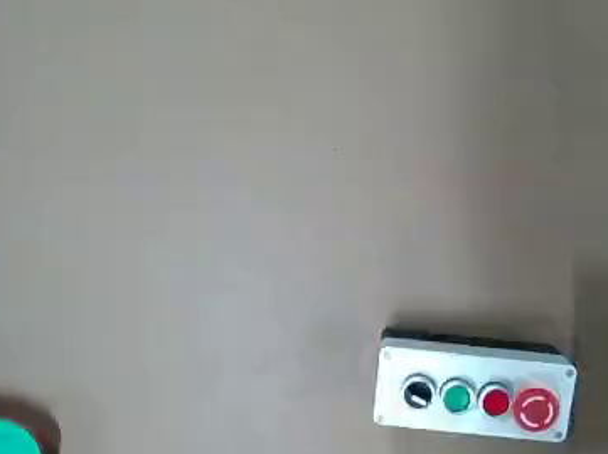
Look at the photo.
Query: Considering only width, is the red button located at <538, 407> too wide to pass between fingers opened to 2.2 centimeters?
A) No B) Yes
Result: B
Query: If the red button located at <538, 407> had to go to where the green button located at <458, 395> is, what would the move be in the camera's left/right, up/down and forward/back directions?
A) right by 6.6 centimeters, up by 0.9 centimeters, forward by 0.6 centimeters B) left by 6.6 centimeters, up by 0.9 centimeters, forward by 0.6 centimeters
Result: B
